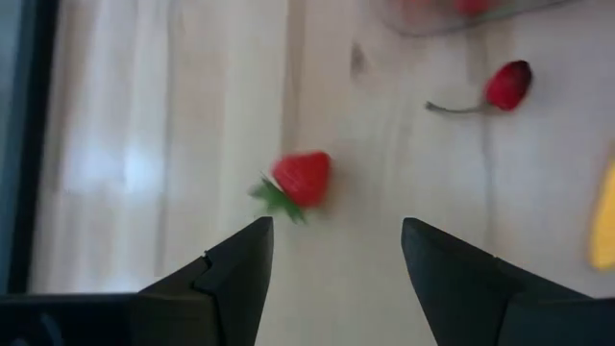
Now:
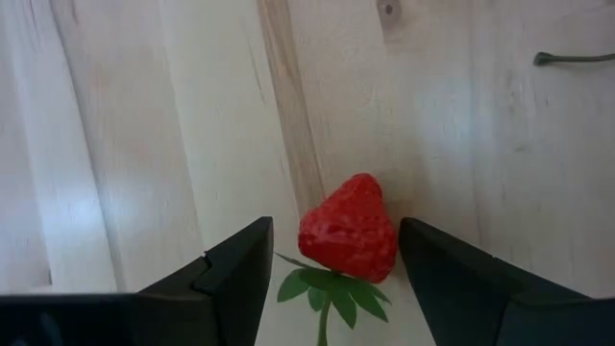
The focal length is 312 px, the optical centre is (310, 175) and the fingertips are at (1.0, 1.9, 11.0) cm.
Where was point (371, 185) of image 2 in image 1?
[323, 158]
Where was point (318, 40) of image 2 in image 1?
[315, 70]
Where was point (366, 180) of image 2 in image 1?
[322, 155]
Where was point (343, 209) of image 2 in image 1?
[303, 167]
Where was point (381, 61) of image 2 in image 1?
[347, 88]
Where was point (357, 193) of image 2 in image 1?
[314, 161]
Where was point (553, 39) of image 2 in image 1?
[440, 96]
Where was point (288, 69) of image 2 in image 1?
[294, 86]
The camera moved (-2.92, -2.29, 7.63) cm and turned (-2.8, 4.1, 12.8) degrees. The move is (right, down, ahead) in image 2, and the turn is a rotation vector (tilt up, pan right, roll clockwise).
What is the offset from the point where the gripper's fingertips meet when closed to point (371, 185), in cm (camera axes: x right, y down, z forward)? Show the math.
Match in image 1: (323, 158)
Lens distortion: small
Corrected for the turn = (323, 158) rotated by (2.8, -4.1, -12.8) degrees = (295, 143)
Shift in x = 295 - 371 = -76 px
Pixels from centre = 295 - 310 = -15 px
Depth = (focal length * move right - pixels from centre * move ahead) / shift = (312 * (-2.92) - (-15) * 7.63) / (-76) = (-911.04 - (-114.45)) / (-76) = -796.59 / (-76) = 10.5 cm
Right of the camera = (x - centre x) * depth / focal length = (371 - 310) * 10.5 / 312 = 2.1 cm
Down from the camera = (y - centre y) * depth / focal length = (185 - 175) * 10.5 / 312 = 0.3 cm
Offset = (right, down, depth) - fingertips = (2.1, 0.3, 10.5) - (1.0, 1.9, 11.0) = (1.1, -1.6, -0.5) cm
Between the fingers? maybe
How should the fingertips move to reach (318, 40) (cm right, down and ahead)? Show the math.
Match in image 1: (315, 70)
Lens distortion: small
Corrected for the turn = (315, 70) rotated by (2.8, -4.1, -12.8) degrees = (267, 56)
Shift in x = 267 - 318 = -51 px
Pixels from centre = 267 - 310 = -43 px
Depth = (focal length * move right - pixels from centre * move ahead) / shift = (312 * (-2.92) - (-43) * 7.63) / (-51) = (-911.04 - (-328.09)) / (-51) = -582.95 / (-51) = 11.4 cm
Right of the camera = (x - centre x) * depth / focal length = (318 - 310) * 11.4 / 312 = 0.3 cm
Down from the camera = (y - centre y) * depth / focal length = (40 - 175) * 11.4 / 312 = -4.9 cm
Offset = (right, down, depth) - fingertips = (0.3, -4.9, 11.4) - (1.0, 1.9, 11.0) = (-0.7, -6.8, 0.4) cm
Between the fingers? no
